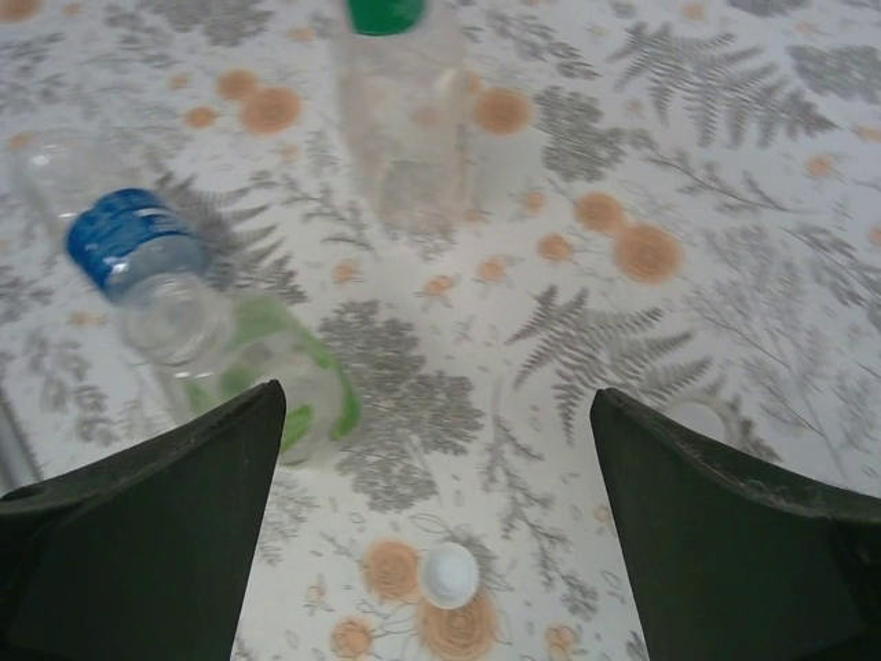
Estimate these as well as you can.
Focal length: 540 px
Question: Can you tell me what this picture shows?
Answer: Two dark gripper fingers reach over a patterned tablecloth with clear plastic bottles and small white round items on it.

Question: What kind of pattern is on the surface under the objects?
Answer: Grey leaves and ferns with orange flowers

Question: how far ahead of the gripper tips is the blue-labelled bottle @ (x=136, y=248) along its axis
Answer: Approx. 147 mm.

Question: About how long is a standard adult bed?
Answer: About two metres

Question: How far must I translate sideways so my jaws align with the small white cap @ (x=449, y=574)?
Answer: I'd say 5 mm right.

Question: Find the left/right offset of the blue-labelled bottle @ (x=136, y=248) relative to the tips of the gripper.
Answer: 171 mm left, roughly.

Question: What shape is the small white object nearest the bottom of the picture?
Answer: It is round.

